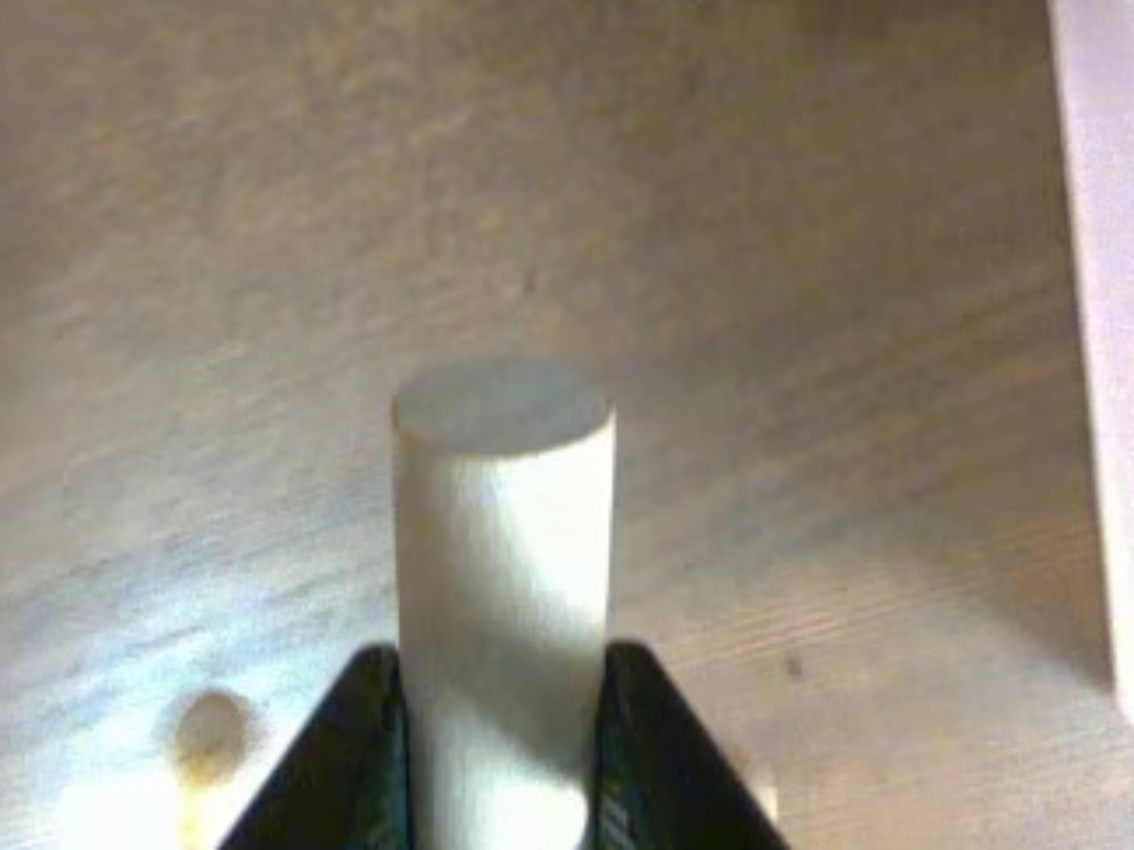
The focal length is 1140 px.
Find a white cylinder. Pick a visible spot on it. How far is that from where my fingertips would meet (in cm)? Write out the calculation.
Where the fingertips would meet: at (503, 702), depth ≈ 9.5 cm
White cylinder: at (498, 418), depth ≈ 7.8 cm
Ahead = object depth − fingertip depth = 7.8 − 9.5 = -1.7 cm
Right of the fingertips ≈ 0.0 cm
Down from the fingertips ≈ -2.6 cm
Total distance = √(ahead² + right² + down²) = √((-1.7)² + 0.0² + (-2.6)²) = 3.1 cm
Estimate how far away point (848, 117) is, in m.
0.184
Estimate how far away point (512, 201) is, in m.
0.191
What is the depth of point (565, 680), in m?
0.083
